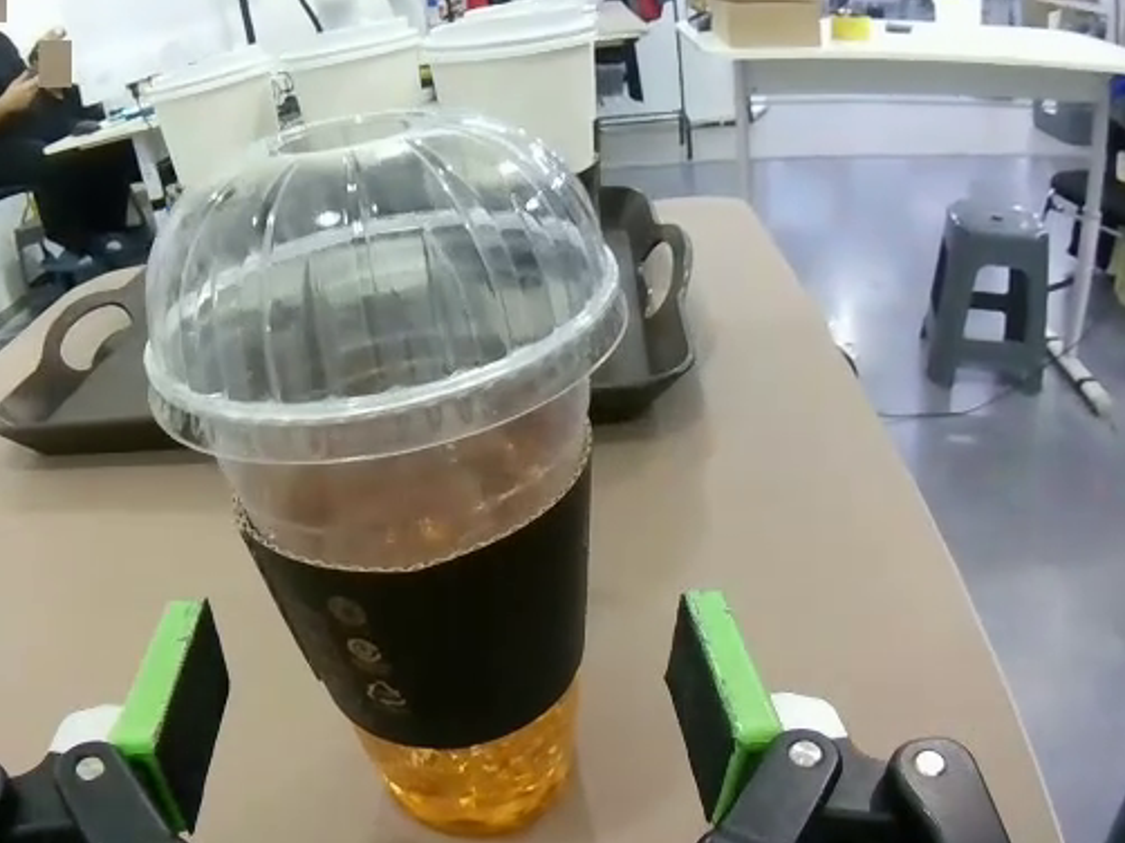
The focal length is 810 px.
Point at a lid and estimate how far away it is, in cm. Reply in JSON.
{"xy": [391, 285], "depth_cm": 11.7}
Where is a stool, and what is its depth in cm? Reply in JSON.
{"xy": [987, 234], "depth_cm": 162.3}
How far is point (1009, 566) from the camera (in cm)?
125.5
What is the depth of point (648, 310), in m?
0.436
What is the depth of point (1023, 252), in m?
1.615
